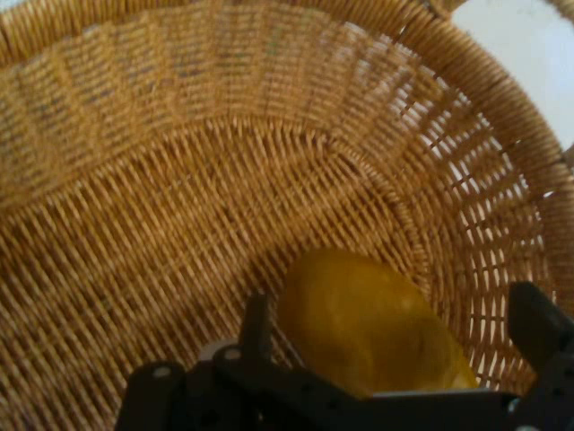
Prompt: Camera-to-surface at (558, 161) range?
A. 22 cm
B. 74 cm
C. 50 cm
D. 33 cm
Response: A

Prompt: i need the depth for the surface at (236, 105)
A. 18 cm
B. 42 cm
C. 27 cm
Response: C

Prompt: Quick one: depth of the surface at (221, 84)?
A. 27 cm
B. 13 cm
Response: A

